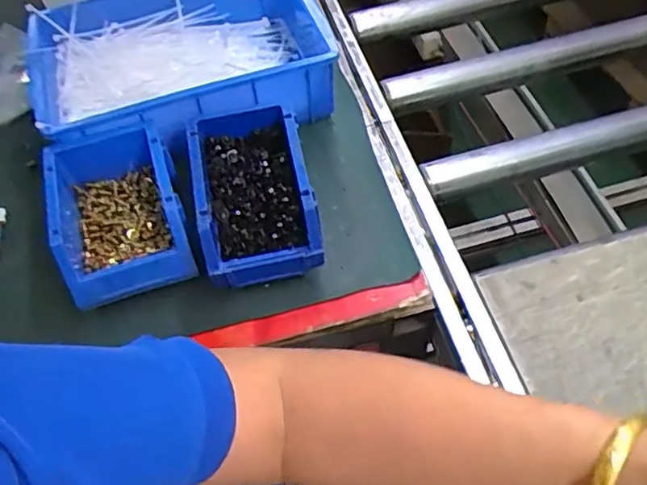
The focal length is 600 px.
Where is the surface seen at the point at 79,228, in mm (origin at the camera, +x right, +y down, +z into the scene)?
(-221, -13, 543)

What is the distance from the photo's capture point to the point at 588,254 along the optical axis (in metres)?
0.562

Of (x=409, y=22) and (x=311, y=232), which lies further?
(x=409, y=22)

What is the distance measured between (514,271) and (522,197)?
395 millimetres

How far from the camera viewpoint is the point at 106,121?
21.67 inches

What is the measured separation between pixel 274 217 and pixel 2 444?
1.048 feet

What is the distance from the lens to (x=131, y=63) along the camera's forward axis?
630 mm

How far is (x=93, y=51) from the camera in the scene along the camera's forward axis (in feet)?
2.110

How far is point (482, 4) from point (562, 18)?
0.159 meters

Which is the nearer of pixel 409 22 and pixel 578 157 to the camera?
pixel 578 157

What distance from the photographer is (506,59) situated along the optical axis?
762mm

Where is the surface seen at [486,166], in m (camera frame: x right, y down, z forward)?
(0.179, -0.084, 0.661)

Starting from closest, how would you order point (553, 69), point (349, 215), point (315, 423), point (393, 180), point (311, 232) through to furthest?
point (315, 423) < point (311, 232) < point (349, 215) < point (393, 180) < point (553, 69)

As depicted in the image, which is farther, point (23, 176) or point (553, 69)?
point (553, 69)

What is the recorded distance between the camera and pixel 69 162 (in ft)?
1.854

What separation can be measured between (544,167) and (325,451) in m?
0.468

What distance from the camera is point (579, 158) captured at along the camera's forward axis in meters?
0.673

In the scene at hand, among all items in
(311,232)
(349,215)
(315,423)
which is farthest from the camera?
(349,215)

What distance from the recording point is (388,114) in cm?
69.1

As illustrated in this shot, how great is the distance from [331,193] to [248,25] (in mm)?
268

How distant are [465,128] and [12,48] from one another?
2.587ft

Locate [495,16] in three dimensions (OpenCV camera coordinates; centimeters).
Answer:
(25.9, -34.0, 90.3)

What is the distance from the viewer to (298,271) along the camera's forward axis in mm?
523
